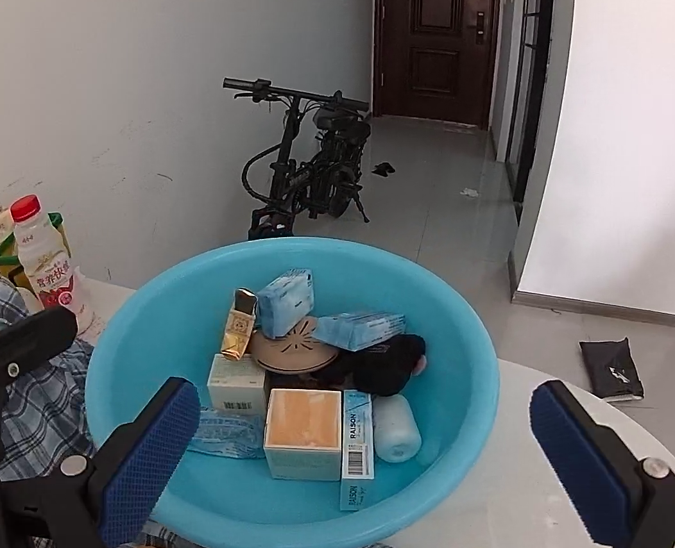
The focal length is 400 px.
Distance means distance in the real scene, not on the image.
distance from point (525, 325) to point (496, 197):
121.5 centimeters
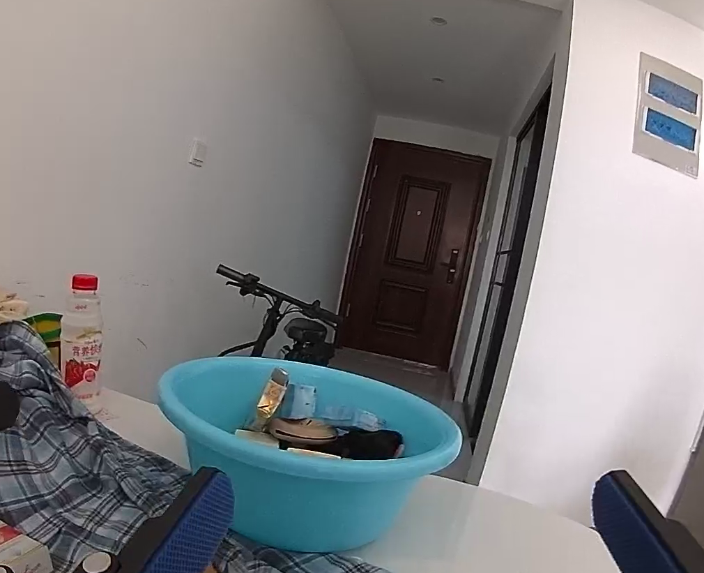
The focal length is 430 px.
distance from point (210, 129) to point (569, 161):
134.2 centimeters
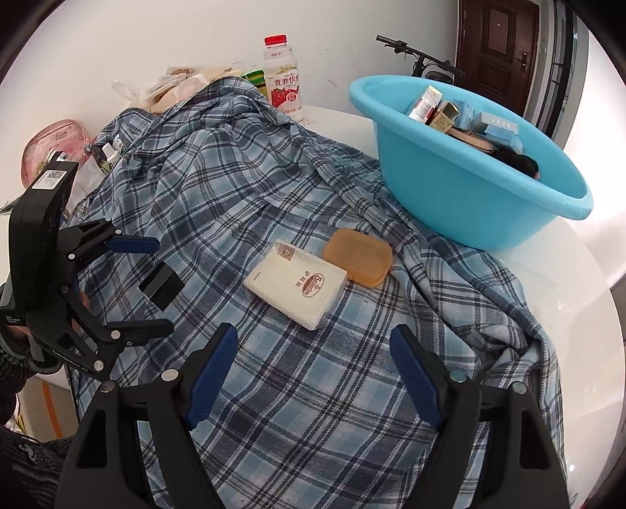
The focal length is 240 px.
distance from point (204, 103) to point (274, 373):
45.1 centimeters
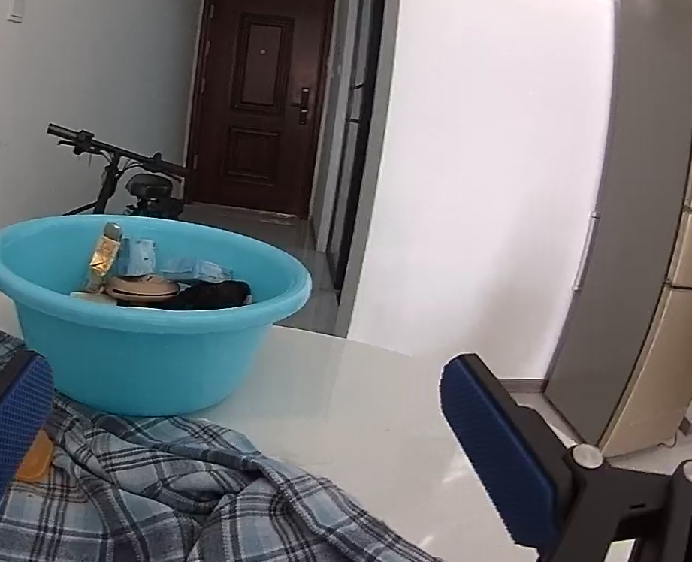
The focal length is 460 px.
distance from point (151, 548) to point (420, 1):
163.4 centimeters
